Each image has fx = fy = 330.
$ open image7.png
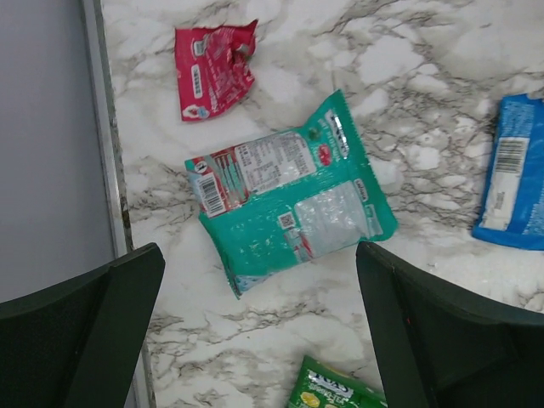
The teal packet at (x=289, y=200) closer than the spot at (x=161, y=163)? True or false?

true

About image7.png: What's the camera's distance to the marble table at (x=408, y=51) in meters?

0.304 meters.

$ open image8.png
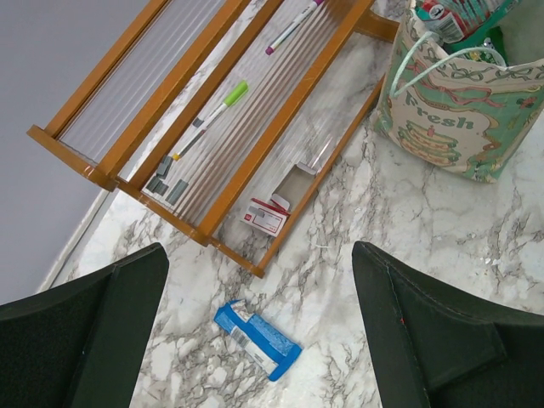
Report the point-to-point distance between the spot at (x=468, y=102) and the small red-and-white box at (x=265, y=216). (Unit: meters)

Around 0.312 meters, point to point.

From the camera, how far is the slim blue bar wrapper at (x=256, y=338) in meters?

The depth is 0.476 meters.

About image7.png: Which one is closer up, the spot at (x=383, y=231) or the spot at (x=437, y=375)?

The spot at (x=437, y=375) is closer.

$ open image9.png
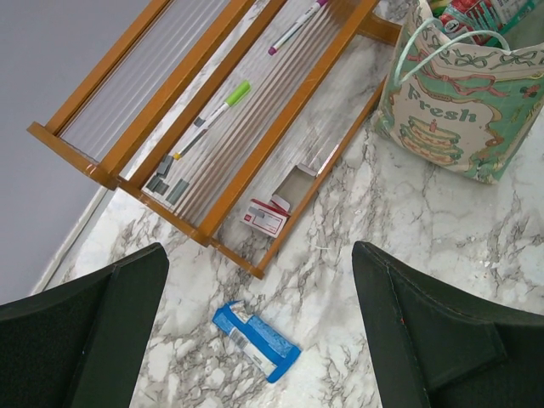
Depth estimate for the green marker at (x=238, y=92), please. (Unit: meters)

Estimated at 0.441 meters.

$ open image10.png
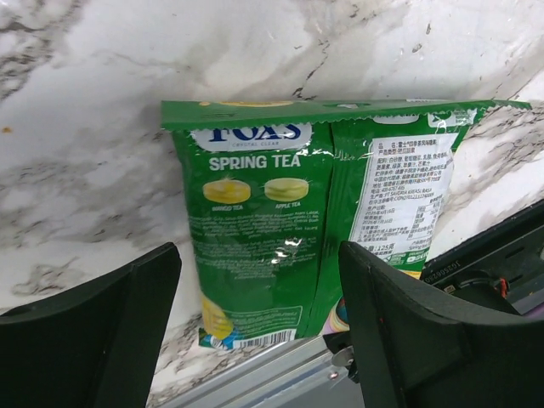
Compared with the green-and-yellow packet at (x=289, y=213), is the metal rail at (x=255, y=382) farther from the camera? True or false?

true

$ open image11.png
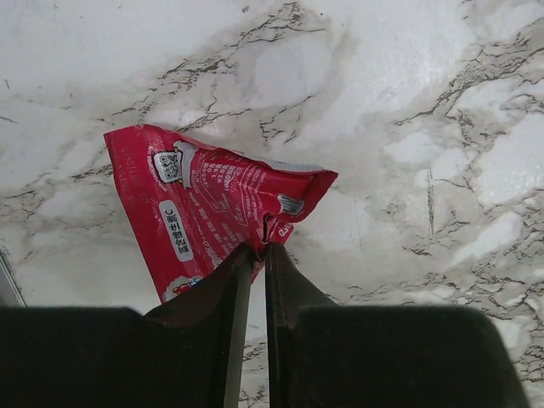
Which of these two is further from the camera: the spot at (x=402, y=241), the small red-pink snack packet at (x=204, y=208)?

I think the spot at (x=402, y=241).

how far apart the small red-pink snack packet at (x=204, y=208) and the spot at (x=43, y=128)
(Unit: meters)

0.082 meters

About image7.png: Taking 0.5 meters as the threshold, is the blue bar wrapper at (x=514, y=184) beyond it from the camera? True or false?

false

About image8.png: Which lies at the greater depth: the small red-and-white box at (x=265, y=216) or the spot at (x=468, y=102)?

The small red-and-white box at (x=265, y=216) is further away.

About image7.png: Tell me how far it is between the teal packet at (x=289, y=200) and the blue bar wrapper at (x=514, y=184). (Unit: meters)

Straight line: 0.198 meters.

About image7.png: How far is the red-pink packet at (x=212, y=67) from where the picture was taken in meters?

Roughly 0.298 meters from the viewpoint.

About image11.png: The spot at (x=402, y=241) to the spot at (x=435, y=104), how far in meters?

approx 0.069 meters

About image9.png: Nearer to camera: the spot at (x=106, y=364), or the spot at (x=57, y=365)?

The spot at (x=57, y=365), by the look of it.

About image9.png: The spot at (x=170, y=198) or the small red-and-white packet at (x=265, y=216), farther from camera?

The small red-and-white packet at (x=265, y=216).

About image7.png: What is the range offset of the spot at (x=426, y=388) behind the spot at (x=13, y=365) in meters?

0.020 meters behind.

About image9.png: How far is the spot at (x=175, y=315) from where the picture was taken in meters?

0.532 meters, roughly.

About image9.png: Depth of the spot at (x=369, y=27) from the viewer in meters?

About 0.601 meters from the camera.

